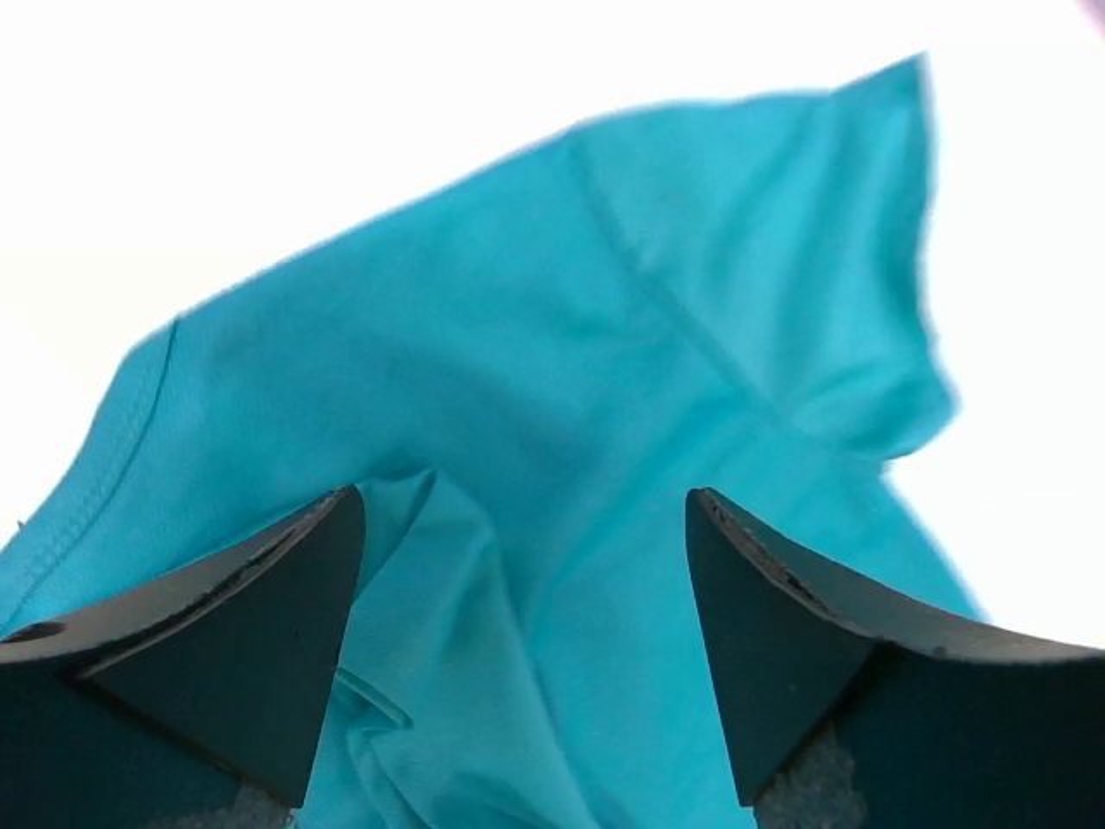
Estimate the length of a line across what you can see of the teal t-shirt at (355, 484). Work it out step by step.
Physical span: about 31.3 cm
Opposite edges: (37, 513), (933, 434)
Span in the image = sqrt((933 - 37)^2 + (513 - 434)^2) = 899 px
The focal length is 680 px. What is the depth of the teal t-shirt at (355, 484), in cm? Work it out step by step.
Depth = focal length * physical span / span in the image = 680 * 31.3 / 899 = 23.7 cm
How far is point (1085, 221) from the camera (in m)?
0.30
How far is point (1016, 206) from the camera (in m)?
0.28
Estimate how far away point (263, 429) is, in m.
0.20
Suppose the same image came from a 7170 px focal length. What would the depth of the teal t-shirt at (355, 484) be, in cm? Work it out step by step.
Depth = focal length * physical span / span in the image = 7170 * 31.3 / 899 = 249.6 cm
